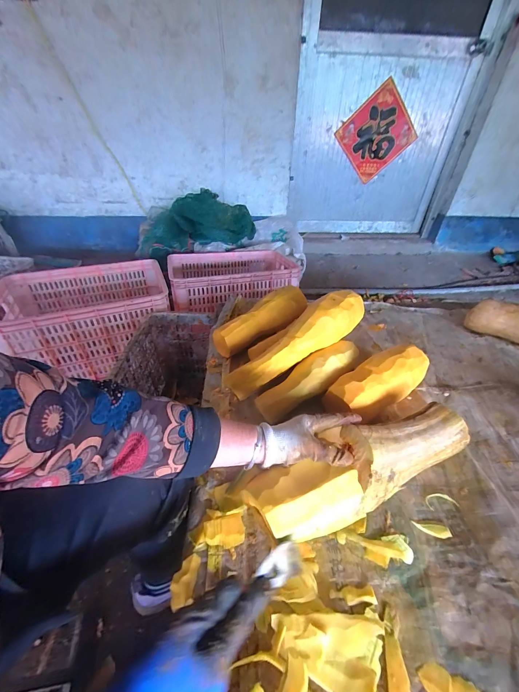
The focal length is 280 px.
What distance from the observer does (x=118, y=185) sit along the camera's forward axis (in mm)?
1534

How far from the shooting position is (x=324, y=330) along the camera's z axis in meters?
0.588

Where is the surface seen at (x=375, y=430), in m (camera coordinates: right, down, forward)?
(0.180, 0.131, 0.434)

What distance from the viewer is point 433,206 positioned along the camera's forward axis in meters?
1.709

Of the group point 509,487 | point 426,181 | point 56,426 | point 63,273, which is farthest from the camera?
point 426,181

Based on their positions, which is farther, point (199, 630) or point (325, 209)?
point (325, 209)

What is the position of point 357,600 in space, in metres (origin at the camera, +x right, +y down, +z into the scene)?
(0.126, 0.329, 0.361)

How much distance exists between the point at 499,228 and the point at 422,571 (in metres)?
2.157

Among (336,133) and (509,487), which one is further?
(336,133)

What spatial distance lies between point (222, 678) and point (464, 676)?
28.9 centimetres

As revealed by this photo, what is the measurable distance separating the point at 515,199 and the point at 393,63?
0.997 meters

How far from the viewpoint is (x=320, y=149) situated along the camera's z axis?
155.3 cm

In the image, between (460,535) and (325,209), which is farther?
(325,209)

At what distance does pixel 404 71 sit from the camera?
1.325m

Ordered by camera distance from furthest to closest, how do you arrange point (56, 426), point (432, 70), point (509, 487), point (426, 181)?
point (426, 181)
point (432, 70)
point (509, 487)
point (56, 426)

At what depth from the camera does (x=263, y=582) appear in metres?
0.301

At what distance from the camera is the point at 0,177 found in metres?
1.434

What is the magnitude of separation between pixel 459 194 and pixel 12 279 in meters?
2.236

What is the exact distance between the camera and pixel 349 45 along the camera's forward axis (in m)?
1.201

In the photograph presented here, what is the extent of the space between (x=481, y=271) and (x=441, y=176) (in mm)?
633

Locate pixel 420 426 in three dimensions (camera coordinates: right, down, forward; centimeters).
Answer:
(26.3, 13.2, 45.7)

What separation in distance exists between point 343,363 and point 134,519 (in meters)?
0.449

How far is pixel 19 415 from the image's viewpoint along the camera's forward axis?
0.210 metres
